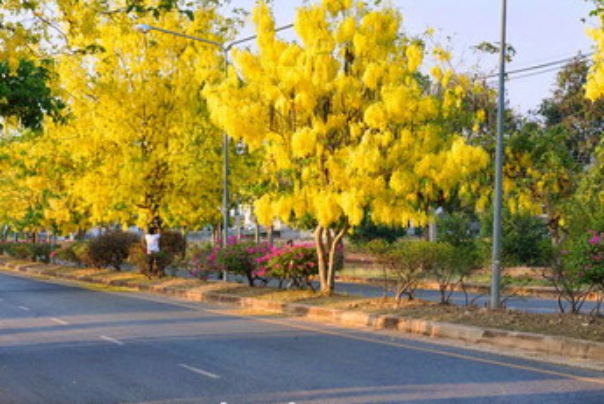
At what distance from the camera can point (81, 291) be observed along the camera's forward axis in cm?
4080

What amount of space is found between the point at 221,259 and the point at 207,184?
25.7 feet

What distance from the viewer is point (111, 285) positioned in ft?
146

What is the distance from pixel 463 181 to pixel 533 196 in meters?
11.1

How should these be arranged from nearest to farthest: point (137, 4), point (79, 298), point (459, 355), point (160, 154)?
point (137, 4), point (459, 355), point (79, 298), point (160, 154)

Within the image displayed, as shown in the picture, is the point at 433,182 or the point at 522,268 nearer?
the point at 433,182

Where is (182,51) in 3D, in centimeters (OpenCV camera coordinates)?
(-420, -532, 4403)

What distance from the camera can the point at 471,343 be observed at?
21.3 meters

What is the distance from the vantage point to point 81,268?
56.3m

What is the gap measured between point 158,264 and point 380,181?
17.5 m

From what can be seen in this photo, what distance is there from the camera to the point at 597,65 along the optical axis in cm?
2248

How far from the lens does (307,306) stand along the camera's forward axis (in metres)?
28.7

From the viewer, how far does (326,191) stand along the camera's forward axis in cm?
3058

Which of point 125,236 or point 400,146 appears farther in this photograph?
point 125,236

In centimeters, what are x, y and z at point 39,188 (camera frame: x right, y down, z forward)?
(-1072, -56, 5077)

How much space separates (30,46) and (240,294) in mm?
21752

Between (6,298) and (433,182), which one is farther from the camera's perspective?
(6,298)

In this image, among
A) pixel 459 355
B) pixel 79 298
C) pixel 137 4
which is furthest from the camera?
pixel 79 298

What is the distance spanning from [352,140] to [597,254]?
12385 mm

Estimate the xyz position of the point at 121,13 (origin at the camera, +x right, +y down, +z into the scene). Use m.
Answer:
(-2.01, -2.11, 13.86)

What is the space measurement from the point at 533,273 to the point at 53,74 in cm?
2705

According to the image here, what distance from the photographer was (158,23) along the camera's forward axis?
44.0 metres

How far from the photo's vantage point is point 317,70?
3054cm
